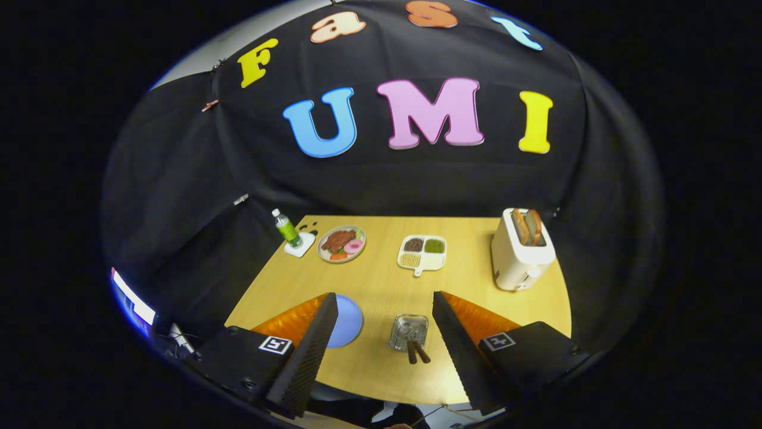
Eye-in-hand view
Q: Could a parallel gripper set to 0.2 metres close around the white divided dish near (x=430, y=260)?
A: Yes
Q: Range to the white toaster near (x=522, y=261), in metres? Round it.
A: 0.35 metres
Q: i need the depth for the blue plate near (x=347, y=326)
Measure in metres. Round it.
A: 0.45 metres
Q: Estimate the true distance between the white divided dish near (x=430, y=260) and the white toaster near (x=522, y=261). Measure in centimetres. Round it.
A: 30 centimetres
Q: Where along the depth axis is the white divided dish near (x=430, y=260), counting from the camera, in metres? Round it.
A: 0.60 metres
